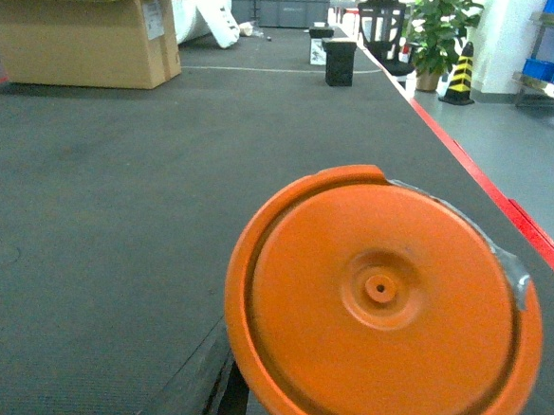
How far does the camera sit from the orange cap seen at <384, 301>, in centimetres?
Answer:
Approx. 6 cm.
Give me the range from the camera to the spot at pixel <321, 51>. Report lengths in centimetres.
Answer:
Approx. 155 cm.
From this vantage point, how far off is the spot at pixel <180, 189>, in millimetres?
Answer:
Approx. 619 mm.
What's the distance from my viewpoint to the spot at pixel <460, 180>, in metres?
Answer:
Approx. 0.67 m.
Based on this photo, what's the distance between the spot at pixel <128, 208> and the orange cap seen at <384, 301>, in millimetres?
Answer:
Approx. 553 mm.
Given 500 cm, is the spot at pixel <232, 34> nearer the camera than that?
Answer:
Yes.
